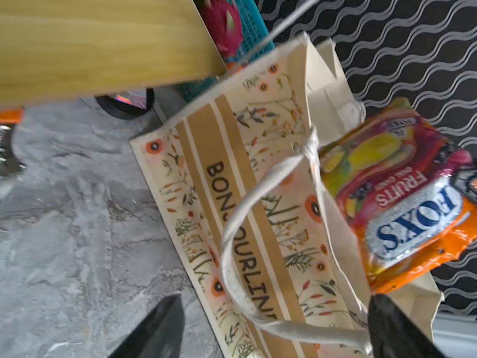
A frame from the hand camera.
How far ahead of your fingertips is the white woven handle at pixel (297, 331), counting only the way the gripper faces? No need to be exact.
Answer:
Still 11 centimeters.
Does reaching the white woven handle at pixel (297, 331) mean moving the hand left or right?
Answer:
Right for the white woven handle at pixel (297, 331).
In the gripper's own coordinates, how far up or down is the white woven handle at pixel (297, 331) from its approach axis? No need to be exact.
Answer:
Go 18 centimeters down.
